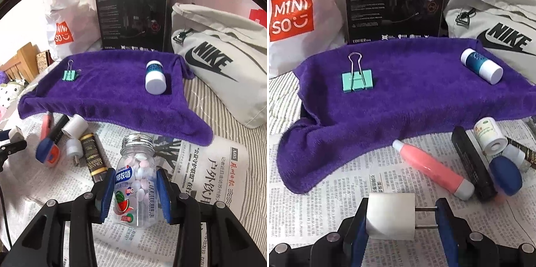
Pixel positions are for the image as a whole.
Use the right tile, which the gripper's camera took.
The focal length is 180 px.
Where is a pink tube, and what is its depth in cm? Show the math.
Position in the image: (431, 169)
Edges: (393, 142), (472, 195)
Size in pixels = sqrt((472 - 393)**2 + (195 - 142)**2) = 95 px
Actual size ~ 8.8 cm
Depth = focal length * actual size / size in pixels = 180 * 8.8 / 95 = 16.7 cm
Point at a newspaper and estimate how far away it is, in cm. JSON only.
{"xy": [319, 217], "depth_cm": 13.5}
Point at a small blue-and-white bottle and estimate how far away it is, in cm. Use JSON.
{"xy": [481, 66], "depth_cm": 24.8}
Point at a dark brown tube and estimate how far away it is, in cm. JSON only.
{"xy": [531, 157], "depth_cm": 16.9}
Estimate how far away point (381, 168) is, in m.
0.167
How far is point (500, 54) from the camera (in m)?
0.305
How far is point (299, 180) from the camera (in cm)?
14.0
